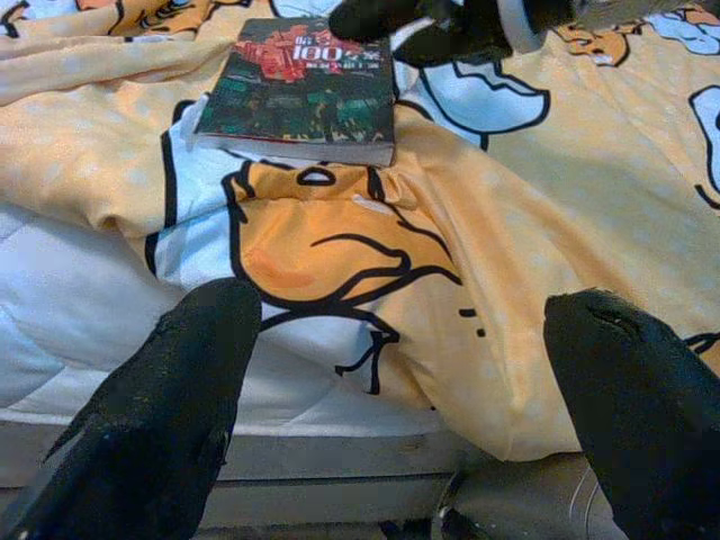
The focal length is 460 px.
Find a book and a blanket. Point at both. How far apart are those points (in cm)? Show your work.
Book: pixel (306, 95), depth: about 32.7 cm
Blanket: pixel (556, 169), depth: about 35.0 cm
Gap across the image: about 19.4 cm
Depth gap = 35.0 - 32.7 = 2.3 cm
Distance = sqrt(gap across the image^2 + depth gap^2) = sqrt(19.4^2 + 2.3^2) = 19.5 cm
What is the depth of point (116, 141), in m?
0.263
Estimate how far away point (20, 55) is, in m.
0.292
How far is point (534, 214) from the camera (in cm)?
31.8
